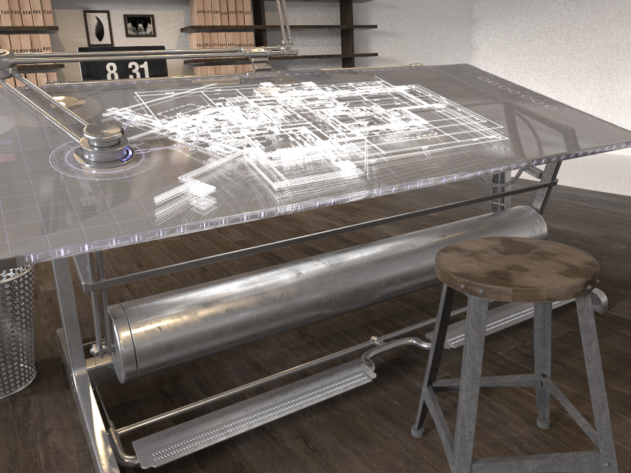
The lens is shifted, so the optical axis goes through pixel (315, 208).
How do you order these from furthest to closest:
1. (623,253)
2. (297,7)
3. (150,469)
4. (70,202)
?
(297,7), (623,253), (150,469), (70,202)

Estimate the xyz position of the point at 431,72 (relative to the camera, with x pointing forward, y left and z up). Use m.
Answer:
(2.36, -0.50, 0.58)

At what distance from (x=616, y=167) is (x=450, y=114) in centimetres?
345

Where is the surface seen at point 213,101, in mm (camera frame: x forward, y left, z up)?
(1746, 326, 342)

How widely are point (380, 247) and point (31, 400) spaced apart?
1.15 metres

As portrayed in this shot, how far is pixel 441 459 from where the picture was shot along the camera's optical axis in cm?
130

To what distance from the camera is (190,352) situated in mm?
1397

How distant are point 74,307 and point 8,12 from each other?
3339 mm

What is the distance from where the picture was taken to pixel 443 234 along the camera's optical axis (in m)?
1.85

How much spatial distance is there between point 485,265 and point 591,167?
4149mm

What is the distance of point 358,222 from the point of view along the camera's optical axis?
337cm

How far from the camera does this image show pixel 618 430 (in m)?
1.37

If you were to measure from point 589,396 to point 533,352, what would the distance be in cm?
26

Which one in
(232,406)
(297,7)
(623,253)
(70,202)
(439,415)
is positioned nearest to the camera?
(70,202)

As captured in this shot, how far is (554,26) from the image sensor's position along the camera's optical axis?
559cm

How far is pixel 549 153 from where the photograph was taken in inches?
66.6

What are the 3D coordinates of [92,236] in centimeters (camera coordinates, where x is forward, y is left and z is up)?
(104, 42, -5)

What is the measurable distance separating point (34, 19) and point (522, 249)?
160 inches

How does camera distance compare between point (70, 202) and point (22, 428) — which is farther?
point (22, 428)

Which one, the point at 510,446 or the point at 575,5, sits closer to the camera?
the point at 510,446

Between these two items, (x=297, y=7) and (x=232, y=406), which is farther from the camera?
(x=297, y=7)

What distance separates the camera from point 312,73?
2145 mm

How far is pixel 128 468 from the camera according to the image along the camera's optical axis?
1.32 m
